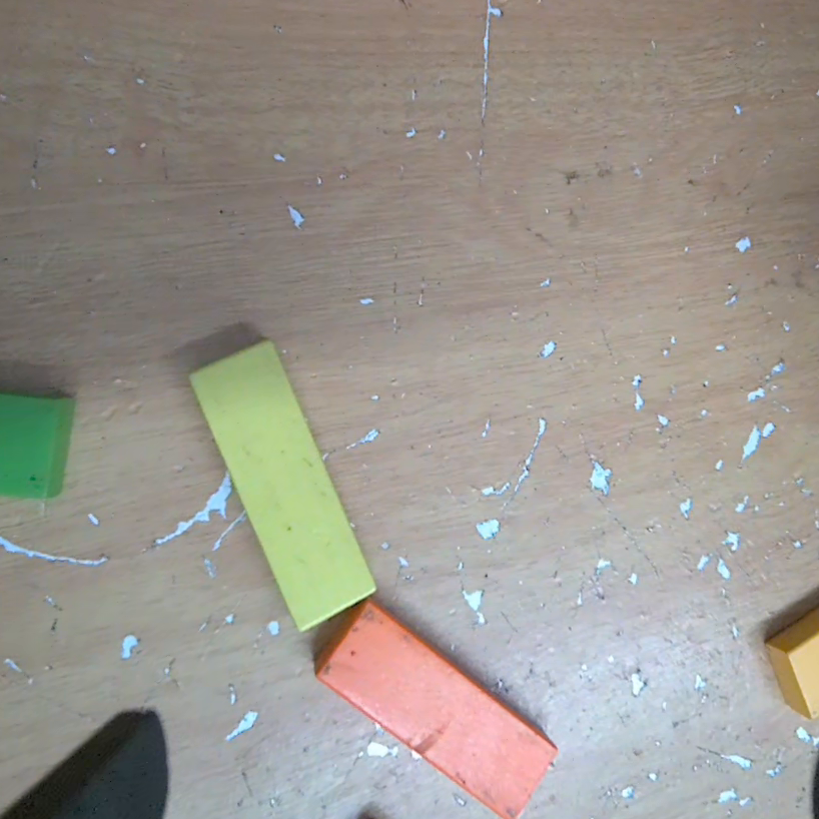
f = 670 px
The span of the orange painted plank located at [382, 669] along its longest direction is 3.5 inches.
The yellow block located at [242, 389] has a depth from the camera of 8.9 inches.
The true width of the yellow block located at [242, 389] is 1.1 inches.
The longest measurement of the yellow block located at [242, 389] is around 3.5 inches.
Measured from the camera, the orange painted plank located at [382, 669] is 9.1 inches away.
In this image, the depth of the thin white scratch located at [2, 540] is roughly 8.4 inches.
